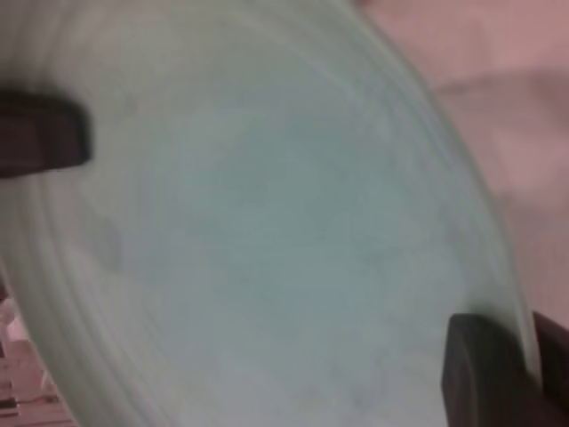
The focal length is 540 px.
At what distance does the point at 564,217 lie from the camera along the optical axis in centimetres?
21.1

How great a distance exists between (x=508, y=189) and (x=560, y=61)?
5.4 cm

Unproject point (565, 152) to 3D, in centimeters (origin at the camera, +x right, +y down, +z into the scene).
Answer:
(11.2, -2.6, 21.3)

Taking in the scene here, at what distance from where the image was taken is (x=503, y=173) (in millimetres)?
232

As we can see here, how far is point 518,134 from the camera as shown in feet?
0.751

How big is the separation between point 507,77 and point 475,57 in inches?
0.81

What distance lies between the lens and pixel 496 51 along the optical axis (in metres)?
0.240

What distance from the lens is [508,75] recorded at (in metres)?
0.235

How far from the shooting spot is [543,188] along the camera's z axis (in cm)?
21.9

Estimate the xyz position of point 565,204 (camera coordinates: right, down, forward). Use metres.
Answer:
(0.111, -0.005, 0.211)

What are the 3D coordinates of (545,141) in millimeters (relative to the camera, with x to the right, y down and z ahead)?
(107, -31, 220)

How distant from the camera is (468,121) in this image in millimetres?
248

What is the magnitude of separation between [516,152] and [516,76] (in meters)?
0.033

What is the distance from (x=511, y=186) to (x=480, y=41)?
0.070 m

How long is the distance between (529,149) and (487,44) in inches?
2.13

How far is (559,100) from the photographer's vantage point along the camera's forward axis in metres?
0.217

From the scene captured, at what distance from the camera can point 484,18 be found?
24.7 centimetres
